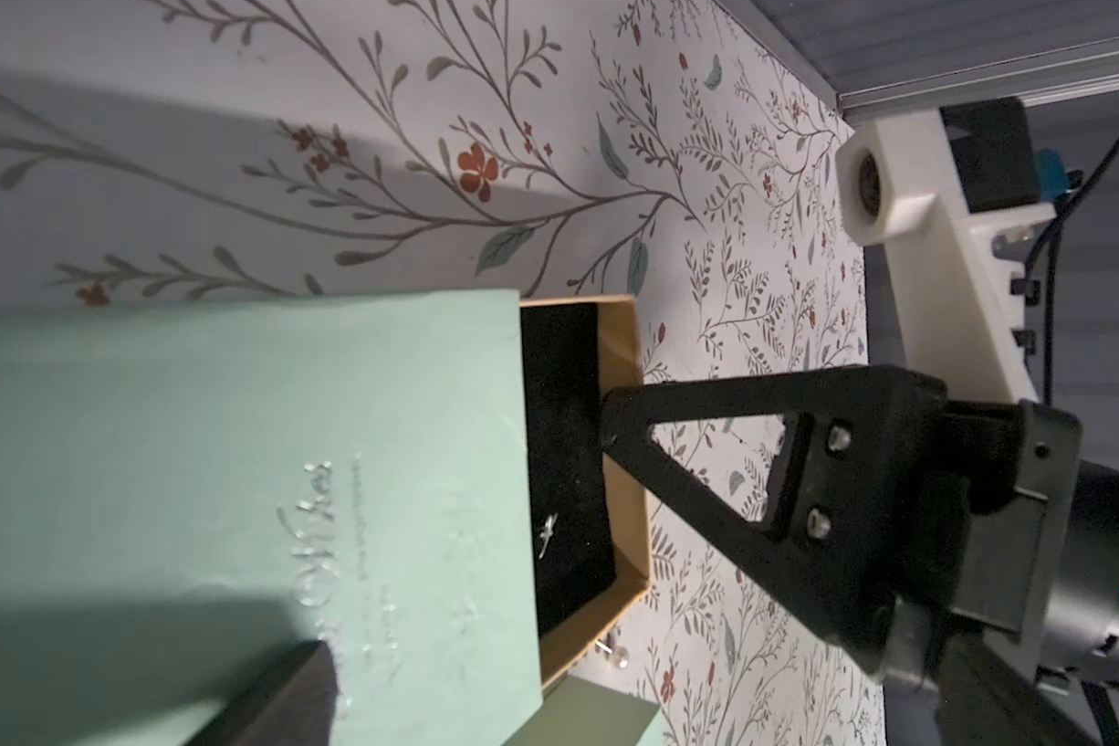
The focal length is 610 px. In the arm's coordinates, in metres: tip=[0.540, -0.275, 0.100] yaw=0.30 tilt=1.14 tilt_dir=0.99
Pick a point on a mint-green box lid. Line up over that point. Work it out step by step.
Mint-green box lid: at (153, 491)
Spot straight below the gripper: (436, 623)
Error right in the image ≈ -0.049 m
Error up in the image ≈ 0.027 m
Image right, in the arm's axes = (cos(yaw), sin(yaw)) = (cos(0.30), sin(0.30)) = (0.955, 0.296)
Image up, in the arm's axes = (-sin(yaw), cos(yaw)) = (-0.296, 0.955)
Move = error right × image right + error up × image up = -0.049 × (0.955, 0.296) + 0.027 × (-0.296, 0.955) = (-0.055, 0.011) m
Target = tip + move = (0.540, -0.275) + (-0.055, 0.011) = (0.485, -0.264) m
Distance to move = √((-0.055)² + 0.011²) = 0.056 m
Lined up to begin with (within 0.02 m)? 0.056 ≥ 0.02, so no
